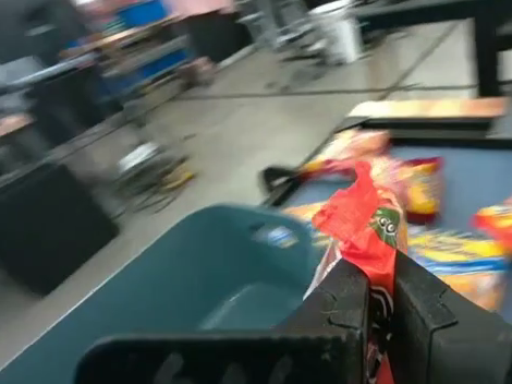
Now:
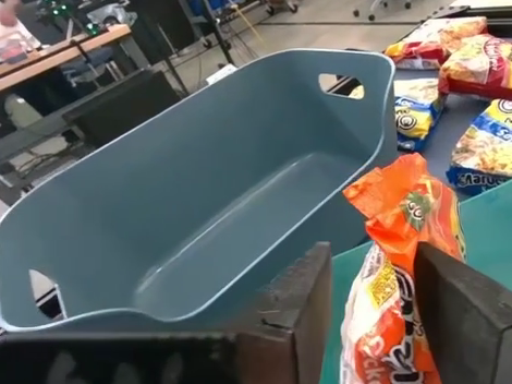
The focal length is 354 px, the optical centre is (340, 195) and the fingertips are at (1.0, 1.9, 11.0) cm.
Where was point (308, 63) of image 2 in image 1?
[237, 215]
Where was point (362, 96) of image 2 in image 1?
[289, 243]
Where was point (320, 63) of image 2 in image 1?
[246, 217]
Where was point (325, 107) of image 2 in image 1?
[255, 247]
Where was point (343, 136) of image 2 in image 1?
[275, 268]
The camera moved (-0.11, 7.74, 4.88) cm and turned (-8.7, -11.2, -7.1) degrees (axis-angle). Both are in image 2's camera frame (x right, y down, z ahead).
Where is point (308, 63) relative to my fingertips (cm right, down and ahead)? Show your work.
In image 1: (237, 215)
Lens distortion: small
With the camera's turn undone = (237, 215) rotated by (8.7, 11.2, 7.1) degrees = (310, 153)
Shift in y = 153 − 63 = 90 px
Pixels from centre = 153 − 195 = -42 px
Depth = (focal length × move down − pixels from centre × move ahead) ÷ shift = (354 × 7.74 − (-42) × 4.88) ÷ 90 = (2739.96 − (-204.96)) ÷ 90 = 2944.92 ÷ 90 = 32.7 cm
Right of the camera = (x − centre x) × depth ÷ focal length = (308 − 340) × 32.7 ÷ 354 = -3.0 cm
Down from the camera = (y − centre y) × depth ÷ focal length = (63 − 195) × 32.7 ÷ 354 = -12.2 cm
Offset = (right, down, depth) − fingertips = (-3.0, -12.2, 32.7) − (1.0, 1.9, 11.0) = (-4.0, -14.1, 21.7) cm
Between the fingers? no
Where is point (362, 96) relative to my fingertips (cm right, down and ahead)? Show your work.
In image 1: (289, 243)
Lens distortion: small
With the camera's turn undone = (289, 243) rotated by (8.7, 11.2, 7.1) degrees = (357, 186)
Shift in y = 186 − 96 = 90 px
Pixels from centre = 186 − 195 = -9 px
Depth = (focal length × move down − pixels from centre × move ahead) ÷ shift = (354 × 7.74 − (-9) × 4.88) ÷ 90 = (2739.96 − (-43.92)) ÷ 90 = 2783.88 ÷ 90 = 30.9 cm
Right of the camera = (x − centre x) × depth ÷ focal length = (362 − 340) × 30.9 ÷ 354 = 1.9 cm
Down from the camera = (y − centre y) × depth ÷ focal length = (96 − 195) × 30.9 ÷ 354 = -8.6 cm
Offset = (right, down, depth) − fingertips = (1.9, -8.6, 30.9) − (1.0, 1.9, 11.0) = (0.9, -10.5, 19.9) cm
Between the fingers? no
